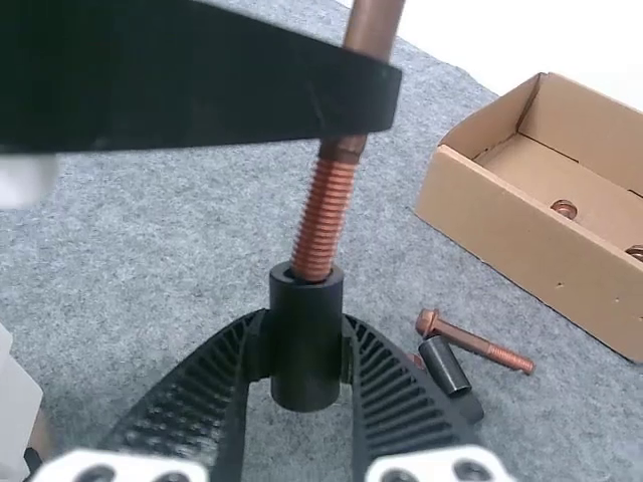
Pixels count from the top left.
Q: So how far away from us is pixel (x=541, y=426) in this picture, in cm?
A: 26.4
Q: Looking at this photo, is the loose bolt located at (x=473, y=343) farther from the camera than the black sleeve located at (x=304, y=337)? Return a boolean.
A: True
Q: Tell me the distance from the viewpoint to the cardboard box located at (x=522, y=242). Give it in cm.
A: 30.8
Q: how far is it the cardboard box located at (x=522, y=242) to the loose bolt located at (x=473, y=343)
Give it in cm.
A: 7.9
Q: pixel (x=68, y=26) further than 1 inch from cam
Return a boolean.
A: True
